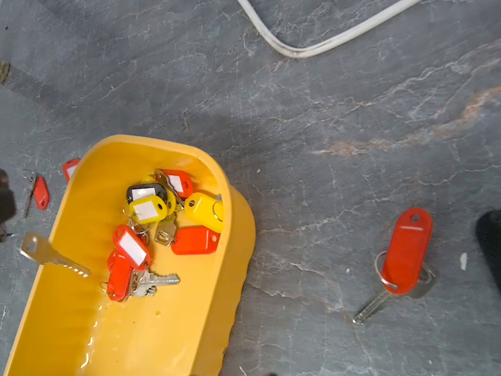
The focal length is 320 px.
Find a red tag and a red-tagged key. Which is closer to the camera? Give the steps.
Red tag: pixel (410, 238), depth: about 18.2 cm
Red-tagged key: pixel (129, 244), depth: about 28.5 cm
Depths: 18.2 < 28.5
Closer to the camera: red tag
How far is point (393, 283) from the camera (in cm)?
17.9
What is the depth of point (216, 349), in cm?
20.7
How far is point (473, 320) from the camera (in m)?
0.170
